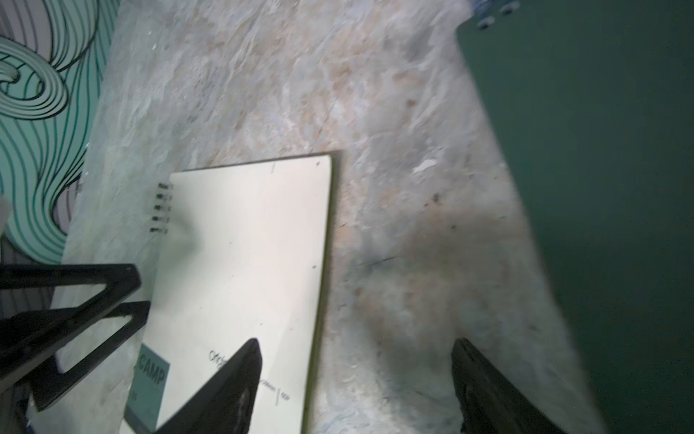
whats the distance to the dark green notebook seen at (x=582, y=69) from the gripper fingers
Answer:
13.2 cm, roughly.
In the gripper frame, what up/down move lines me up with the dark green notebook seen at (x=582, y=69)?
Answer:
Move the gripper 9.2 cm up.
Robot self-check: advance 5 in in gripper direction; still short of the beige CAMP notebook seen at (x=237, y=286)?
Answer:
No.
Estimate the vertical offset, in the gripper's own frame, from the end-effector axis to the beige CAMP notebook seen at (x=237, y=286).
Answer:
It's 2.8 cm down.
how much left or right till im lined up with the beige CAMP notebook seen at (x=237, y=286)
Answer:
8.0 cm to the left, approximately.
